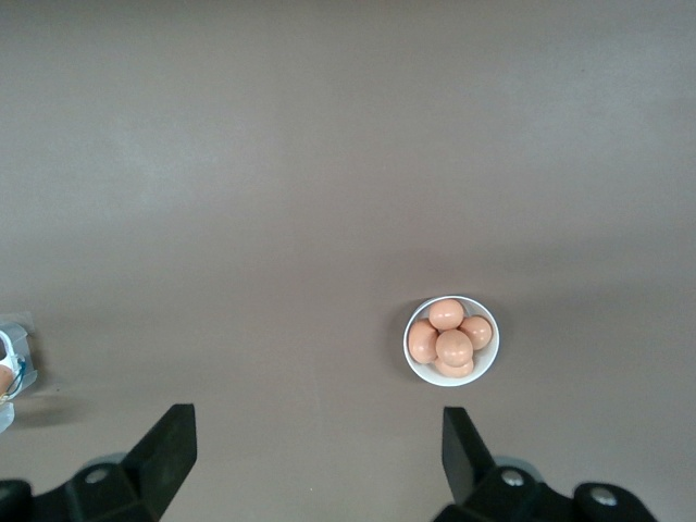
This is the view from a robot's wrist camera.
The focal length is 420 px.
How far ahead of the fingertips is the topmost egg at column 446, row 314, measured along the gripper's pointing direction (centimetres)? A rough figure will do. About 34 centimetres, forward only.
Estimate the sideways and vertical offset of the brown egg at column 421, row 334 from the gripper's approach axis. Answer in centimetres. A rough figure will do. The gripper should go 10 centimetres right and 7 centimetres down.
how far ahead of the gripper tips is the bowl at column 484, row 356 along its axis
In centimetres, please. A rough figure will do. 36 centimetres.
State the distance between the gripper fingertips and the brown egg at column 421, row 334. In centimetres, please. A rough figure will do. Looks like 38 centimetres.
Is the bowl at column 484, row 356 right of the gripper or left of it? The bowl at column 484, row 356? right.
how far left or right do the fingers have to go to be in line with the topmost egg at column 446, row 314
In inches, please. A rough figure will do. Close to 5 inches right.
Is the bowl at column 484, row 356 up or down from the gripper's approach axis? In the gripper frame, the vertical direction toward the bowl at column 484, row 356 is down.
